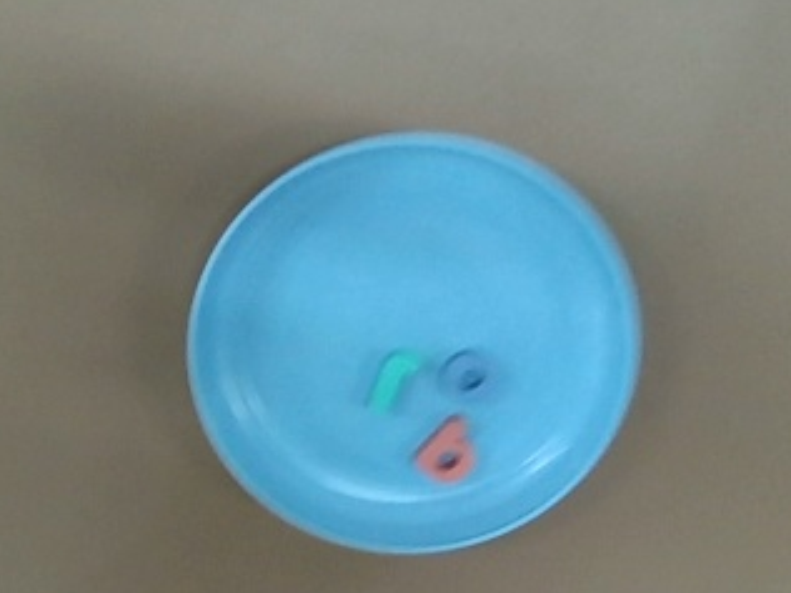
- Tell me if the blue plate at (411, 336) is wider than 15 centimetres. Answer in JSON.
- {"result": true}
